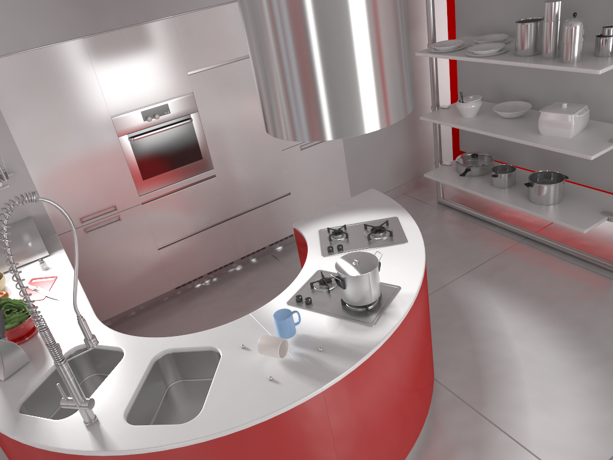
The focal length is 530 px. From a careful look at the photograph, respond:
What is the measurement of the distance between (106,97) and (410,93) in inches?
88.1

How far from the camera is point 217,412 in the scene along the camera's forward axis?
1950 millimetres

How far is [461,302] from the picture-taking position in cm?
363

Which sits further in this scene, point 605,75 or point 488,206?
point 488,206

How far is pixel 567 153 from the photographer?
3286 mm

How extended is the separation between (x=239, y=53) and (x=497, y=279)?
248 cm

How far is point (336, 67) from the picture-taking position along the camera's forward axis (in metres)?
1.88

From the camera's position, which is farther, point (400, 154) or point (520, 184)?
point (400, 154)

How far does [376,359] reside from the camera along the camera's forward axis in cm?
214

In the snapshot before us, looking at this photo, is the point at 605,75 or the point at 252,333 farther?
the point at 605,75

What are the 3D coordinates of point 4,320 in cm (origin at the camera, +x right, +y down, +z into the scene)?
(-141, 42, 248)

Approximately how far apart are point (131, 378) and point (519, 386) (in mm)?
2049

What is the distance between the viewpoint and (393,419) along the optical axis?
2359 mm

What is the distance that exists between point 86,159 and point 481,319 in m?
2.82

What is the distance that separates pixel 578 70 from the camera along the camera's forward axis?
3.02 metres

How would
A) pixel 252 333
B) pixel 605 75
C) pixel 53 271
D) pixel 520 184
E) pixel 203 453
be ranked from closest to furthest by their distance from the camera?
pixel 203 453, pixel 252 333, pixel 53 271, pixel 605 75, pixel 520 184

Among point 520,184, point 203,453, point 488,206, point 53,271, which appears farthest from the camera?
point 488,206

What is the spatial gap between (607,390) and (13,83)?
3.79 metres

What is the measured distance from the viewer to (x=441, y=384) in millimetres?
3032

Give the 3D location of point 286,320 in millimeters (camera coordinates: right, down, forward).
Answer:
(-82, 371, 2170)

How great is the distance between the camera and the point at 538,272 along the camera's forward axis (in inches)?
149

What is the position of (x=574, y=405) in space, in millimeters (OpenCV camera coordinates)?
(1395, 910, 2759)

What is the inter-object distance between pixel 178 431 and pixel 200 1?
286cm
